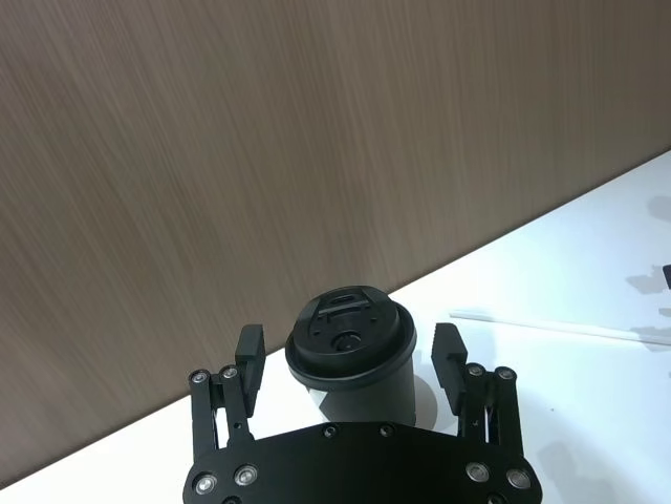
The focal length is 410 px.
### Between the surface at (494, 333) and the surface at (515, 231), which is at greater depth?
The surface at (515, 231)

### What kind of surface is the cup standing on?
The cup is standing on a smooth, white surface.

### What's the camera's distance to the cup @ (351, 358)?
Approx. 9.7 in

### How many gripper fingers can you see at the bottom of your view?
You can see two gripper fingers.

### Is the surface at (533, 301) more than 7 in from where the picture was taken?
Yes

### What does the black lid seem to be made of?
The lid seems to be made of plastic.

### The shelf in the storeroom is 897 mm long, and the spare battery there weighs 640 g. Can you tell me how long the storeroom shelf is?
897 mm

